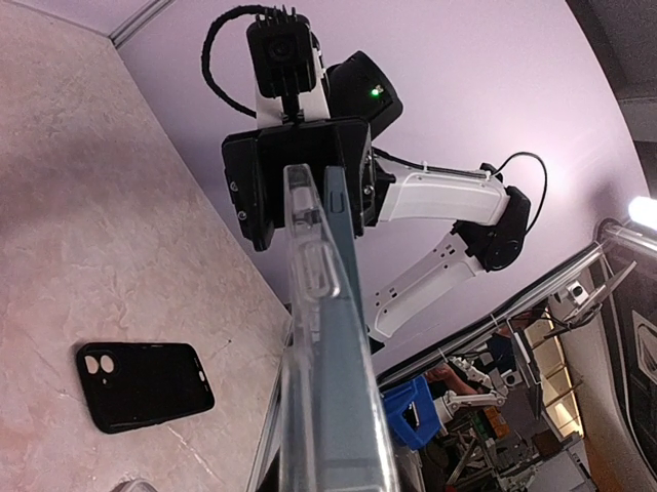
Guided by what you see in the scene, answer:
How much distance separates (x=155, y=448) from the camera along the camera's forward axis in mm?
249

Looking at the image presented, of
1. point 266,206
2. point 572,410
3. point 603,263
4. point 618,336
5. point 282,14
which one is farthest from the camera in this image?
point 572,410

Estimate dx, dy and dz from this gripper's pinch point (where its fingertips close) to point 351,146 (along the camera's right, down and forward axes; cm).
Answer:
(1.3, -11.5, 13.2)

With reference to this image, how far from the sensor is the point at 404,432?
773 mm

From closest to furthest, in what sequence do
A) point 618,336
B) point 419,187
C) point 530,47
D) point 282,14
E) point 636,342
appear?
point 282,14
point 419,187
point 530,47
point 636,342
point 618,336

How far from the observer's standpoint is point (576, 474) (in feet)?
8.139

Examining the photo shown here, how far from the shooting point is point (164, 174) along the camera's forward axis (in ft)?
1.775

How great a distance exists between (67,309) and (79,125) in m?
0.268

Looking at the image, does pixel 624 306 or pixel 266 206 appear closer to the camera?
pixel 266 206

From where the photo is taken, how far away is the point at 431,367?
805mm

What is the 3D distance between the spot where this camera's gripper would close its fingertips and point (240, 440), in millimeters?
324

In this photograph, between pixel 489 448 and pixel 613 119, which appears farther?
pixel 489 448

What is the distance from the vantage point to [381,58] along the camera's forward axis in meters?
0.651

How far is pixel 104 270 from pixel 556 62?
911 mm

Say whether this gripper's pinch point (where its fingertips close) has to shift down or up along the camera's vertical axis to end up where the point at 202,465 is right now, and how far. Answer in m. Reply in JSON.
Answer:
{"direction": "down", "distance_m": 0.155}

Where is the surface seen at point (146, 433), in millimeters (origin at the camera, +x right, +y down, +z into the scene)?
(-155, 157, 251)

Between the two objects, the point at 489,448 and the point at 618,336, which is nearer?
the point at 489,448

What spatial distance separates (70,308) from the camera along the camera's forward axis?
0.251m

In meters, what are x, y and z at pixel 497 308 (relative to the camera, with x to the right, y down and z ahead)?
(0.396, 0.145, 0.788)

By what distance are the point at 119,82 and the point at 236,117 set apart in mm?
249

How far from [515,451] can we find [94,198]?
163.58 inches

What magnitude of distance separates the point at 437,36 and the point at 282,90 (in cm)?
60.1

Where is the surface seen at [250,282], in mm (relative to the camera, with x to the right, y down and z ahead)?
(-140, 63, 634)

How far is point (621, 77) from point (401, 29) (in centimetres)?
283.6

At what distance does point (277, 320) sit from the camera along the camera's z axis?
0.642 meters

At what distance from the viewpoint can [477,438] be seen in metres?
3.373

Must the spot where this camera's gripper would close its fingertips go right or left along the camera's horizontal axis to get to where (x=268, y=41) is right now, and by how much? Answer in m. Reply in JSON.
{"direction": "left", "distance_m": 0.035}
